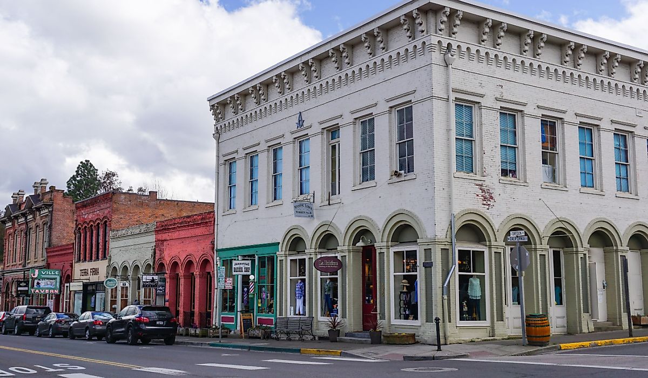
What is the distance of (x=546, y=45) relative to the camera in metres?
23.3

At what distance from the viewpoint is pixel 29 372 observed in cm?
1531

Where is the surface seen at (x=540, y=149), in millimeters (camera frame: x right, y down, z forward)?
(6635, -1198, 22734)

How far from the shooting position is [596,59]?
24.5 meters

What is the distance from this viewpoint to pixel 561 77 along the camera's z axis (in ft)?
77.0

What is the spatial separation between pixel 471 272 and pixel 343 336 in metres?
4.75

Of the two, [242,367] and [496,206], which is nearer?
[242,367]

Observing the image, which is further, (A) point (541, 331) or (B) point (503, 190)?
(B) point (503, 190)

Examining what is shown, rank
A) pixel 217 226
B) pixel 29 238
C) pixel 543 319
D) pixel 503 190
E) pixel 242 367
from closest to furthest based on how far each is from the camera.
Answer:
pixel 242 367, pixel 543 319, pixel 503 190, pixel 217 226, pixel 29 238

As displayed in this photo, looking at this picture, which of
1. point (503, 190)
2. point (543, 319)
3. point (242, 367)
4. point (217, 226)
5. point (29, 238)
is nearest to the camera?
point (242, 367)

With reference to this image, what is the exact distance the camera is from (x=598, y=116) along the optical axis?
79.4 feet

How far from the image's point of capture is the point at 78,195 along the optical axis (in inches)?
2972

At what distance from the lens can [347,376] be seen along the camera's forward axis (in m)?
13.2

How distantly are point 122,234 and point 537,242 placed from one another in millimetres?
25079

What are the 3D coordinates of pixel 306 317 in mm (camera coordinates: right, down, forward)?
(-572, 4310, 24969)

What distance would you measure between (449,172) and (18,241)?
46763 mm

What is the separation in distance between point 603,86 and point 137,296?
25187mm

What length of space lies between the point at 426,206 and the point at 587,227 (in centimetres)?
615

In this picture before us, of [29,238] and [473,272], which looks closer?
[473,272]

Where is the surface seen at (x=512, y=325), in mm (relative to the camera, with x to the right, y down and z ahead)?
(5474, 3966, 21609)

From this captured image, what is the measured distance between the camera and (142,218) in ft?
142

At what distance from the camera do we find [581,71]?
23891mm

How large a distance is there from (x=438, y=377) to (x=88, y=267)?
35.5 meters
